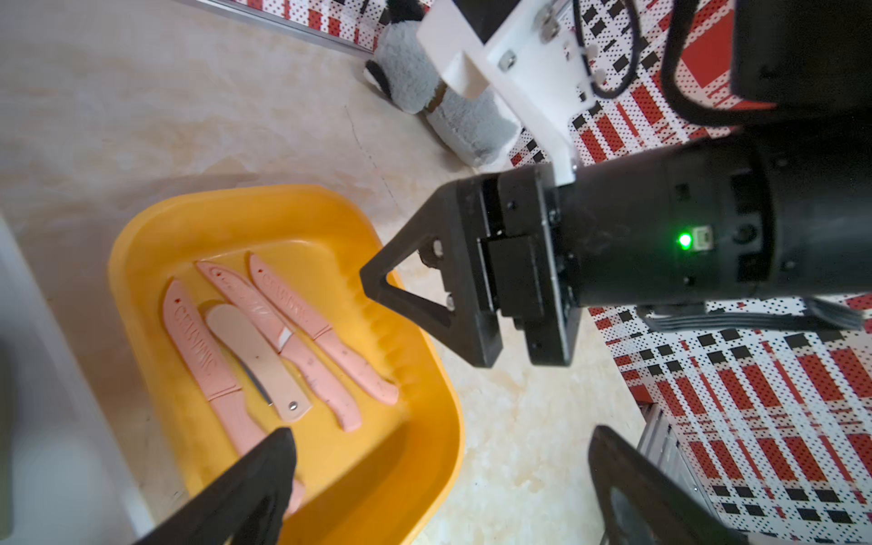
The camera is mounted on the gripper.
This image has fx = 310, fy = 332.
### Forward gap along the gripper's axis between gripper tips and the pink knife near (270, 284)? (Unit: m) Number only.
0.163

### Give the horizontal offset in the image from the fingertips to the pink knife near (270, 284). (Unit: m) Number only. Positive means left.
0.142

